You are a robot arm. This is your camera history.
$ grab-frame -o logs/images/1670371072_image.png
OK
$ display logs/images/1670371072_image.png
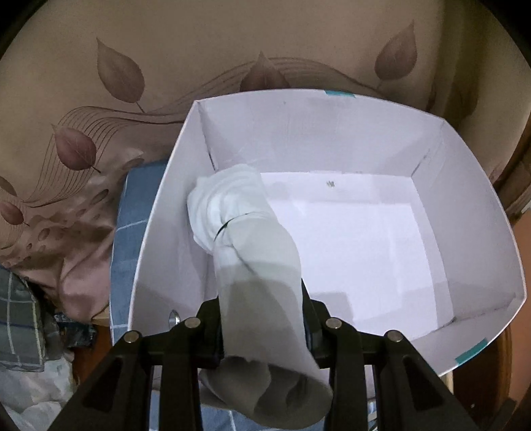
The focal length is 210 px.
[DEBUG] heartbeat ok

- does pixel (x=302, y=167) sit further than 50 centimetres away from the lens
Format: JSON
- {"value": false}
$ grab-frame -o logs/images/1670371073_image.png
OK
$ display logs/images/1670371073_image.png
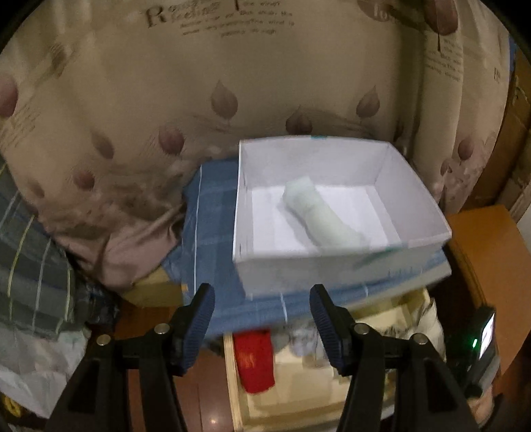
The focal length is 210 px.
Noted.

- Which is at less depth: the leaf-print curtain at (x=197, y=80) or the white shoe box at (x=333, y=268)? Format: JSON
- {"value": "white shoe box"}
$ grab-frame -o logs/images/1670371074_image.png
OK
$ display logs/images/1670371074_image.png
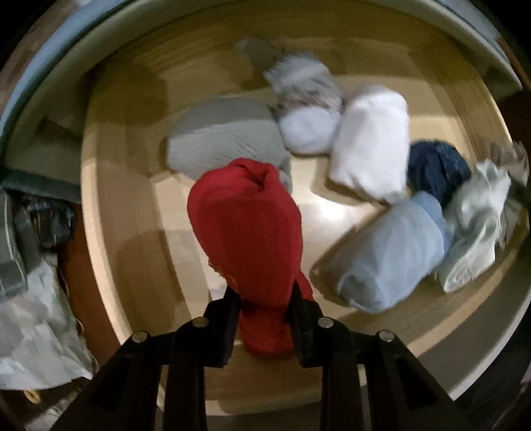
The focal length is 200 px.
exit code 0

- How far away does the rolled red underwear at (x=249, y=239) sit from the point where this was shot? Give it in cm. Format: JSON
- {"value_cm": 8.7}
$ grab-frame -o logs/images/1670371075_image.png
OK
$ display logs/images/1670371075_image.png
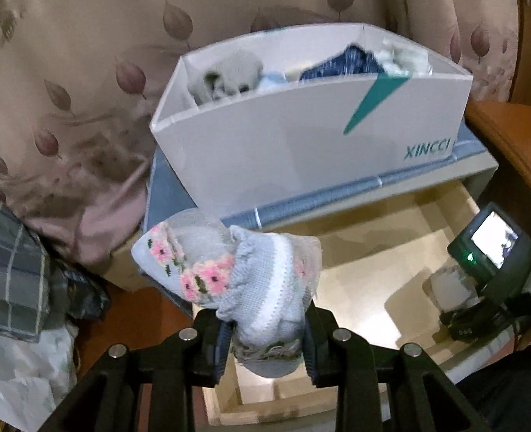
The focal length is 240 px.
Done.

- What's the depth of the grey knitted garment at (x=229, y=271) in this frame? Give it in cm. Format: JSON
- {"value_cm": 9.2}
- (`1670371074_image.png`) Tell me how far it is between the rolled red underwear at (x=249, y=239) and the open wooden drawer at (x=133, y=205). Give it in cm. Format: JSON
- {"value_cm": 12.5}
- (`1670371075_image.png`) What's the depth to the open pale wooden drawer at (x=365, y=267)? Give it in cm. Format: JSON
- {"value_cm": 31.3}
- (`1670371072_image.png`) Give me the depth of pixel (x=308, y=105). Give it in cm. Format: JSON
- {"value_cm": 17.2}
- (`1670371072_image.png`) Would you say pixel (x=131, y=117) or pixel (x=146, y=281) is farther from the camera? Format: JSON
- {"value": "pixel (x=131, y=117)"}
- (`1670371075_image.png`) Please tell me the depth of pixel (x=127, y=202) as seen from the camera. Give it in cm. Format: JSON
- {"value_cm": 55.6}
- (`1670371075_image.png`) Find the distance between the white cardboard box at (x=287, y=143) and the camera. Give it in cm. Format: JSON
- {"value_cm": 17.4}
